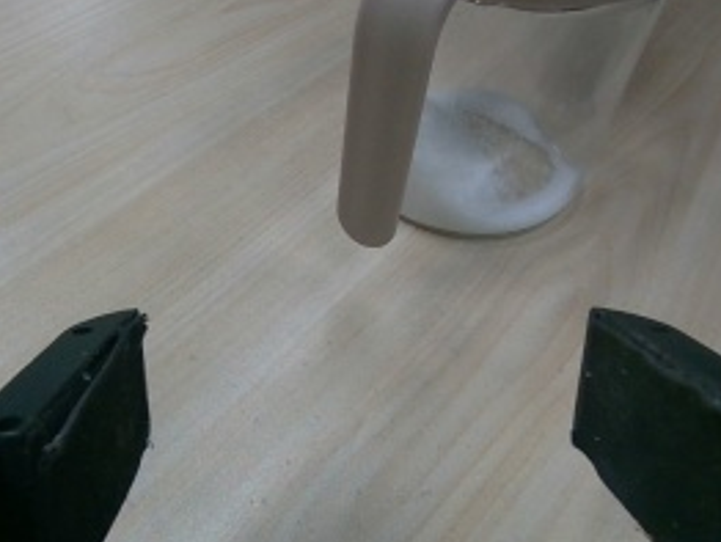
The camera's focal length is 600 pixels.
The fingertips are 49 mm off the table.
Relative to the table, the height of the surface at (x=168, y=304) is 0 mm.
